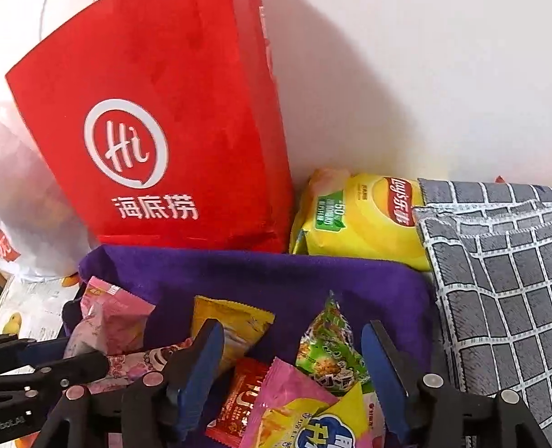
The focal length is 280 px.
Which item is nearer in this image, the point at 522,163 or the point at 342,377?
the point at 342,377

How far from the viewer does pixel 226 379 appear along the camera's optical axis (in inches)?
7.50

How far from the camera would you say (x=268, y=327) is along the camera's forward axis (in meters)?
0.227

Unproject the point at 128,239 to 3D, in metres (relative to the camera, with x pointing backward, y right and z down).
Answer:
(-0.279, -0.163, 0.014)

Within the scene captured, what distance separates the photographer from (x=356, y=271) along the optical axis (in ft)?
0.752

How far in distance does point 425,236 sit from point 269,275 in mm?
140

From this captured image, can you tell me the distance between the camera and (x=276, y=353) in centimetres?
21.0

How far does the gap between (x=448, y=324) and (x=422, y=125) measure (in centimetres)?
20.6

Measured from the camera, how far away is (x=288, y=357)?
206 millimetres

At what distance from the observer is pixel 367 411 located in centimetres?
14.9

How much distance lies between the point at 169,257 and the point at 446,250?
253 millimetres

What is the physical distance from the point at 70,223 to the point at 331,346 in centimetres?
32.6

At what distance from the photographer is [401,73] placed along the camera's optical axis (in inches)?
8.83

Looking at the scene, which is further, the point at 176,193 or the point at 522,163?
the point at 522,163

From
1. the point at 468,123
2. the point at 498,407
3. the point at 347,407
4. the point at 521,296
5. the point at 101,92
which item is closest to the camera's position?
the point at 498,407

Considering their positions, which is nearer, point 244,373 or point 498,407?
point 498,407

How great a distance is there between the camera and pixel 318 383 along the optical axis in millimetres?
161

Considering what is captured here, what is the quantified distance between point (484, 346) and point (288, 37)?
29.7 centimetres

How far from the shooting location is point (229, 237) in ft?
0.799

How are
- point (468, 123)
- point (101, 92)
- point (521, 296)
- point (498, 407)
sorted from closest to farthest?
point (498, 407) < point (101, 92) < point (521, 296) < point (468, 123)

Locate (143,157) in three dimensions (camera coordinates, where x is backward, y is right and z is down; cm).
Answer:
(-19.6, -10.2, -5.3)

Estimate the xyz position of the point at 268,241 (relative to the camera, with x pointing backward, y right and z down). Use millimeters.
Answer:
(-246, -7, 15)

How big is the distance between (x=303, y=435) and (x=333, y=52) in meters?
0.289
